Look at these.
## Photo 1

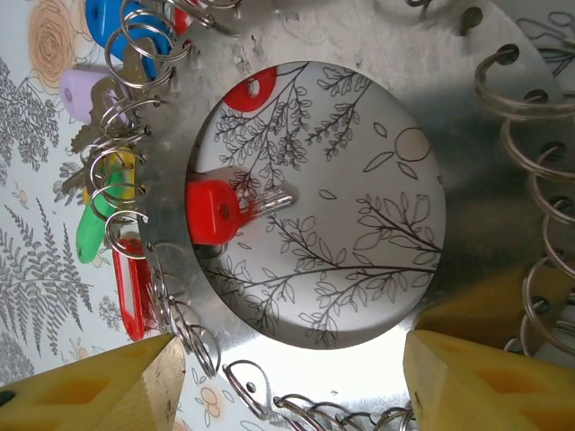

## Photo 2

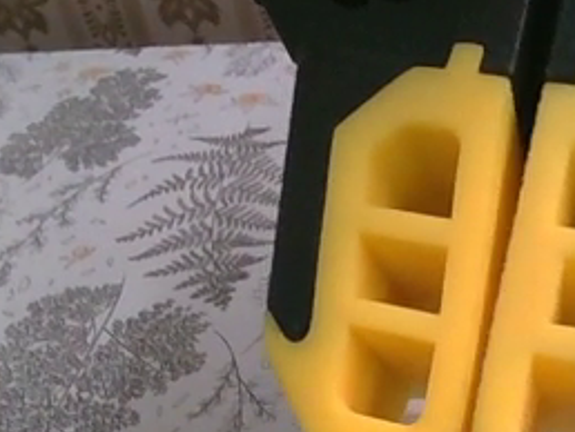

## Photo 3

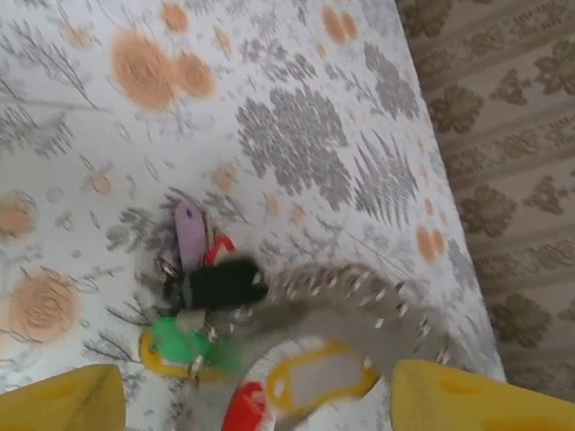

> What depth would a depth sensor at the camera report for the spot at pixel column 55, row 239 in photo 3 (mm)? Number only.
221
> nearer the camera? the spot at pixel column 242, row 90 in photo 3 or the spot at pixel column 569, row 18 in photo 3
spot at pixel column 242, row 90 in photo 3
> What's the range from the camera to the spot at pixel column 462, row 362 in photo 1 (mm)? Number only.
71
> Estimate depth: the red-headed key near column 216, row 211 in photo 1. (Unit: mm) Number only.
116
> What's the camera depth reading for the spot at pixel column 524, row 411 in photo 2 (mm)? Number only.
93
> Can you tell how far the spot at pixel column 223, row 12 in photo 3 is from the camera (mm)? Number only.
370
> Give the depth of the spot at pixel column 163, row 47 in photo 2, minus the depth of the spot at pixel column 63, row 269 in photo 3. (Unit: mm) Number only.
435
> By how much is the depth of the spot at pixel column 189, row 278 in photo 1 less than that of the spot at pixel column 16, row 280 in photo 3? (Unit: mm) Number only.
69
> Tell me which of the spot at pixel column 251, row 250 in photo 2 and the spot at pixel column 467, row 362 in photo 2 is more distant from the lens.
spot at pixel column 251, row 250 in photo 2
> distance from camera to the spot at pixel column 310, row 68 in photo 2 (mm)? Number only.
108
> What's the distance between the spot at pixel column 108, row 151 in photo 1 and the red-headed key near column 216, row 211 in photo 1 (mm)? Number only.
57
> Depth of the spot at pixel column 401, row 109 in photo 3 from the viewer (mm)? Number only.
617
